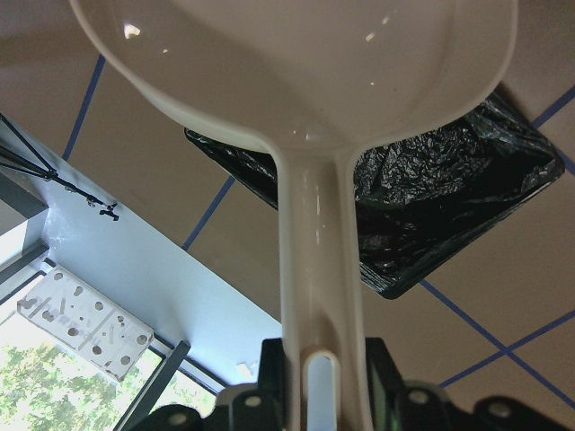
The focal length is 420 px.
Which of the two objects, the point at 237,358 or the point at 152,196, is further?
the point at 237,358

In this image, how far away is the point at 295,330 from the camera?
0.139m

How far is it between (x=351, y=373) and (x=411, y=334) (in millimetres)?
561

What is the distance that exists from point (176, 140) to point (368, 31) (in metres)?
0.434

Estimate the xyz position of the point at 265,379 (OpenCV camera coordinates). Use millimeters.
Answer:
(-7, 49, 126)

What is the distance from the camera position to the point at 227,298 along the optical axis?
1848 mm

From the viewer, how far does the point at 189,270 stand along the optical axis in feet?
6.010

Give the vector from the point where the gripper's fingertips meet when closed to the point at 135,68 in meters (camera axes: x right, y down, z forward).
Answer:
(-0.086, -0.129, 0.039)

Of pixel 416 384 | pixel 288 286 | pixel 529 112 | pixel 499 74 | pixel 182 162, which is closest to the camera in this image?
pixel 416 384

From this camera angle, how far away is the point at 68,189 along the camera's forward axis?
5.812ft

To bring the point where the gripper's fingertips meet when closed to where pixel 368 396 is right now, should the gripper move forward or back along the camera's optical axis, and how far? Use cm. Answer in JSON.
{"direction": "back", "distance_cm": 2.3}

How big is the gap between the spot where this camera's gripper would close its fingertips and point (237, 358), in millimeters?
2002

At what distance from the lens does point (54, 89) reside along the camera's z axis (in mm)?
621

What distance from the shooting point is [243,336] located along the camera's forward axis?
76.45 inches

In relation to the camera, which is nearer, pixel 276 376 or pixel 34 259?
pixel 276 376

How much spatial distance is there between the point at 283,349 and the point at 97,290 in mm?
2204

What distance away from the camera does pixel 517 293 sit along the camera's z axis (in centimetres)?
56.9

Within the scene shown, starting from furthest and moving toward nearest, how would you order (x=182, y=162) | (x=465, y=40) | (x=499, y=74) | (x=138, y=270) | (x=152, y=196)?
(x=138, y=270) > (x=152, y=196) > (x=182, y=162) > (x=465, y=40) > (x=499, y=74)

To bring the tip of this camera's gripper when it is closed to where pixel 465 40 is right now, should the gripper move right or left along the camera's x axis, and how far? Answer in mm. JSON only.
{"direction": "right", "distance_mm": 77}

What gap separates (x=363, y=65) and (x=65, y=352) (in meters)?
2.369

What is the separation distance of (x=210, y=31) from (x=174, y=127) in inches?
15.72

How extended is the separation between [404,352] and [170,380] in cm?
164.3

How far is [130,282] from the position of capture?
1.991 meters

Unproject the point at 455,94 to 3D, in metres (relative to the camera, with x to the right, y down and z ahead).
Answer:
(0.079, -0.059, 0.199)

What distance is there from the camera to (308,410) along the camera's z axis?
0.452ft

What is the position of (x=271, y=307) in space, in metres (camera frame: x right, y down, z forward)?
(-0.031, 0.155, 0.712)

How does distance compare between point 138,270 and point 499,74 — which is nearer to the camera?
point 499,74
